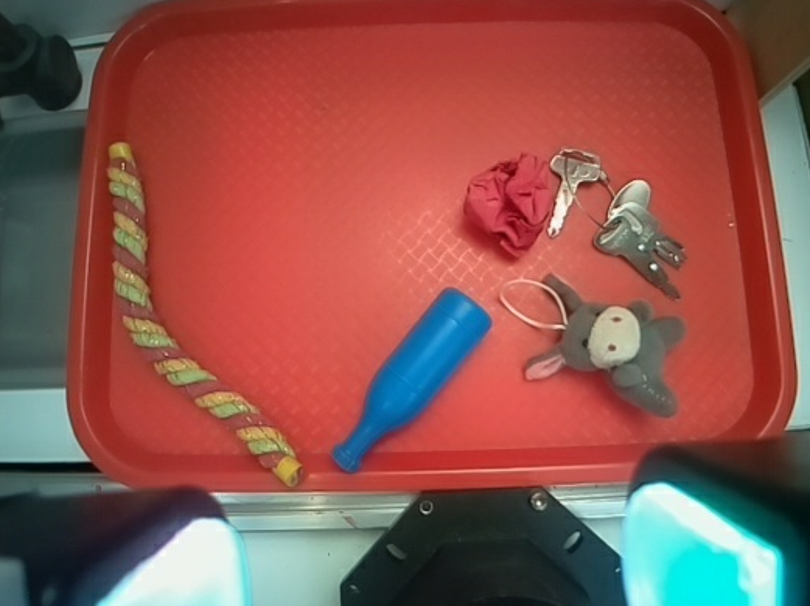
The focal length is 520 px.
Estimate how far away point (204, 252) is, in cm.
29.0
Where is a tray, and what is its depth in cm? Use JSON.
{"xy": [436, 45], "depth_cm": 30.5}
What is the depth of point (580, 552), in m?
0.25
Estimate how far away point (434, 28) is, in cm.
30.6
